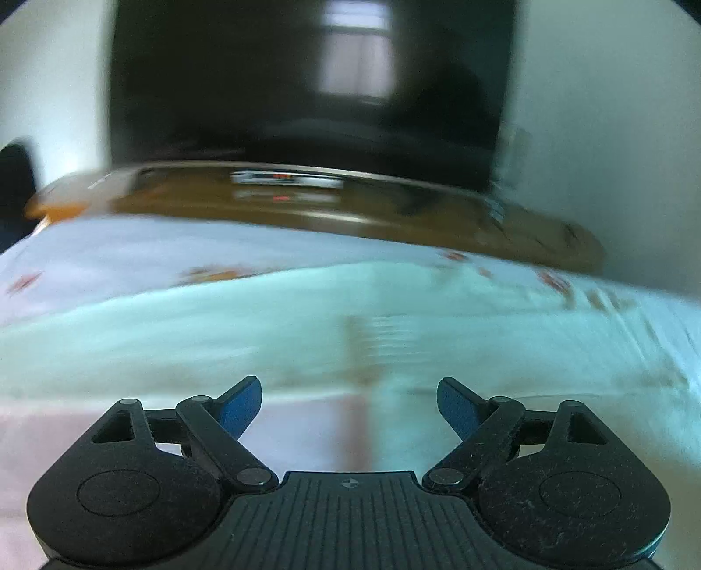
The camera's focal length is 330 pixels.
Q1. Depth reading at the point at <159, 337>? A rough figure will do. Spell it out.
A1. twenty-one centimetres

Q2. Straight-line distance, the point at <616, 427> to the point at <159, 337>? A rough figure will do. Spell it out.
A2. thirty-six centimetres

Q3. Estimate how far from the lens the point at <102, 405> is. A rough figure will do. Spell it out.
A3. fifteen centimetres

